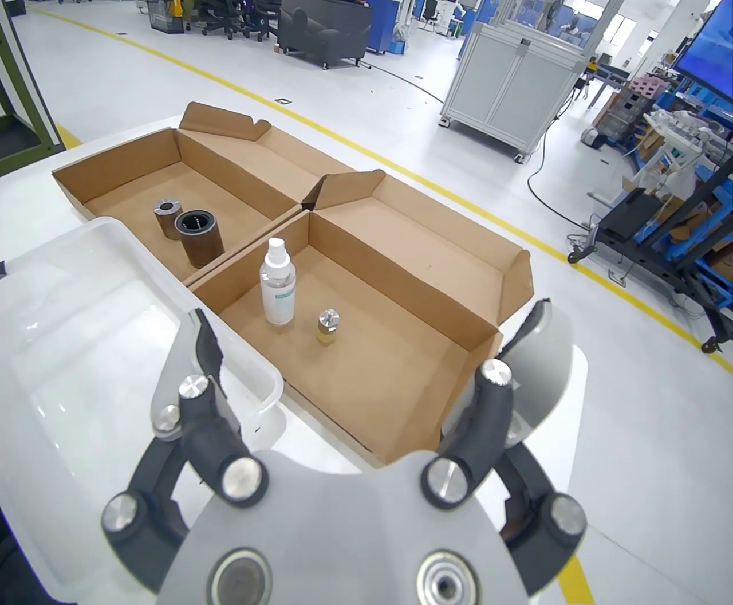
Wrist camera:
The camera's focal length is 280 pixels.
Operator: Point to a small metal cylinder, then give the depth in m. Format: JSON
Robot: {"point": [165, 216], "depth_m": 0.387}
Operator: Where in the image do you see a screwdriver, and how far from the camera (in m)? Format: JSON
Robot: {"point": null, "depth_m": null}
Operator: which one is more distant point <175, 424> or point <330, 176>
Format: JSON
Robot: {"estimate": "point <330, 176>"}
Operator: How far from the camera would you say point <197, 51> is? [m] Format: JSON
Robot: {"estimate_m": 2.551}
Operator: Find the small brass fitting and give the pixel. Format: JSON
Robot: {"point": [328, 327]}
